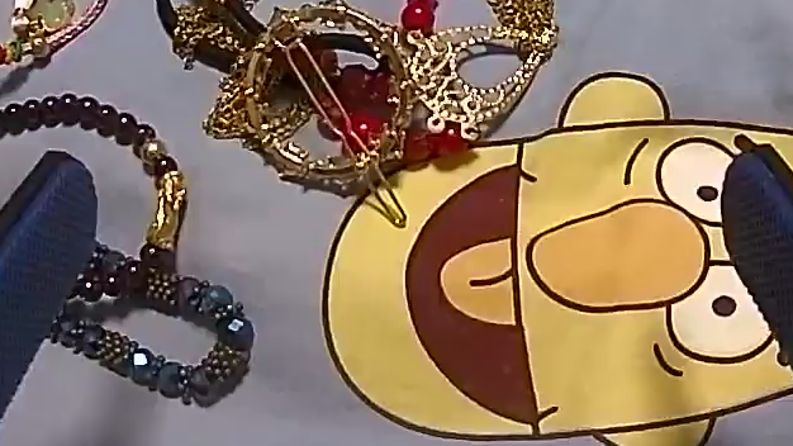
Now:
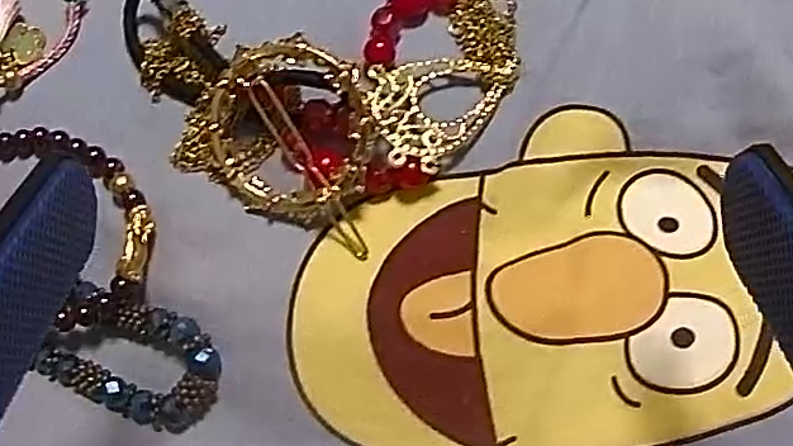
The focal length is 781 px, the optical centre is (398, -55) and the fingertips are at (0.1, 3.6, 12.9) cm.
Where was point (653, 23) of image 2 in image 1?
out of view
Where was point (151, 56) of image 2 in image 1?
[184, 22]
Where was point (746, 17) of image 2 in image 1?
out of view
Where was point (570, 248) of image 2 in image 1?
[611, 216]
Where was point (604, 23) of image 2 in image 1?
out of view
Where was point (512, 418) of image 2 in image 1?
[553, 388]
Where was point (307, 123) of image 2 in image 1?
[345, 88]
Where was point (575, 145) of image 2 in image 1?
[614, 112]
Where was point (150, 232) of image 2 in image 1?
[181, 199]
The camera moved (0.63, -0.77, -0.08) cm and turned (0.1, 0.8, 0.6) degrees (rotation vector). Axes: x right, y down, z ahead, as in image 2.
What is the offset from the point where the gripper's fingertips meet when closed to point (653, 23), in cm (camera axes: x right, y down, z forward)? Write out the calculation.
Match in image 1: out of view, so can't triangulate
Depth by eye ≈ 18.3 cm
Right of the camera ≈ 6.2 cm
Down from the camera ≈ 1.9 cm
Offset = (right, down, depth) - fingertips = (6.2, 1.9, 18.3) - (0.1, 3.6, 12.9) = (6.1, -1.7, 5.4) cm
Between the fingers? no
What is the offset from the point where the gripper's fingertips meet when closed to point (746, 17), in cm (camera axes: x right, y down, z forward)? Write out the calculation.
Match in image 1: out of view, so can't triangulate
Depth by eye ≈ 18.2 cm
Right of the camera ≈ 8.8 cm
Down from the camera ≈ 1.8 cm
Offset = (right, down, depth) - fingertips = (8.8, 1.8, 18.2) - (0.1, 3.6, 12.9) = (8.7, -1.8, 5.3) cm
Between the fingers? no
